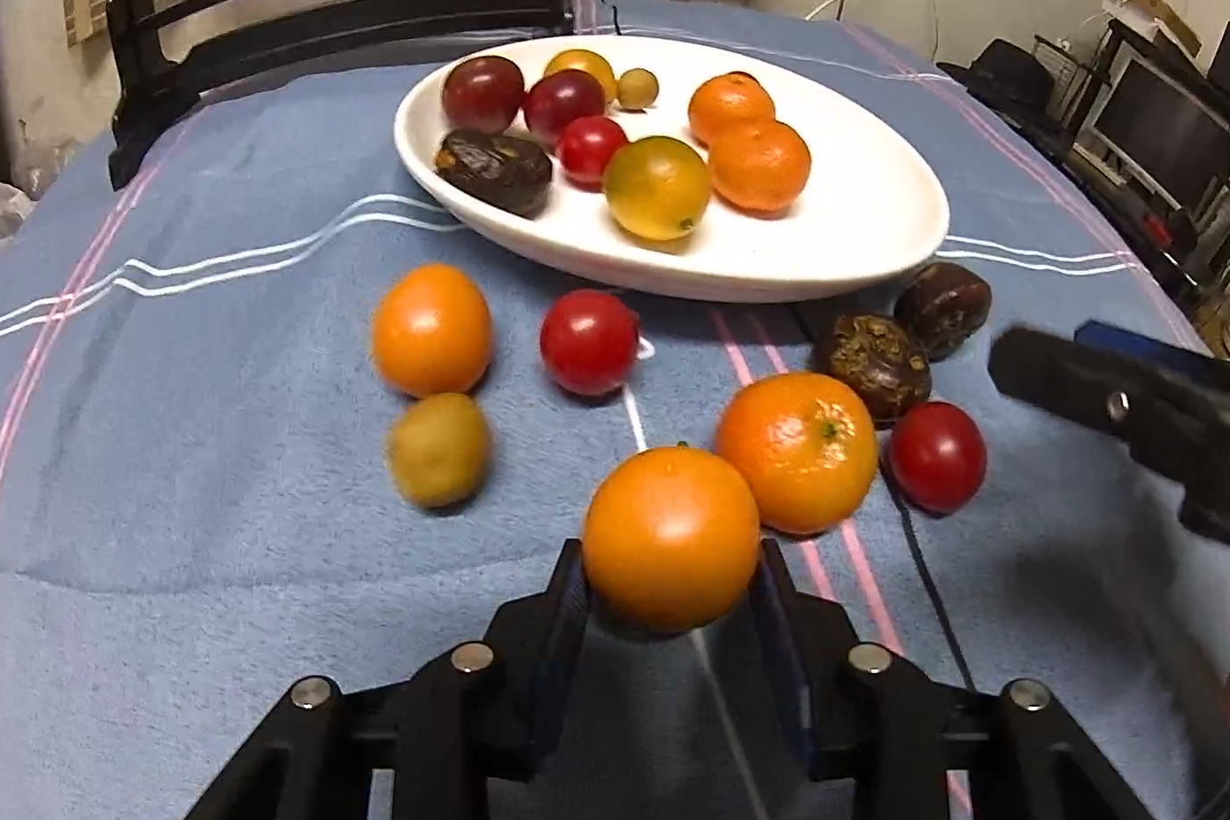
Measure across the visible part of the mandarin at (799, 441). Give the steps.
Real size ~ 4.2 cm
Endpoints: (760, 381), (848, 517)
Size in pixels = sqrt((848 - 760)**2 + (517 - 381)**2) = 162 px
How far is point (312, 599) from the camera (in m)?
0.109
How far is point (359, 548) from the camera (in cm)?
12.0
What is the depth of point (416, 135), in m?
0.186
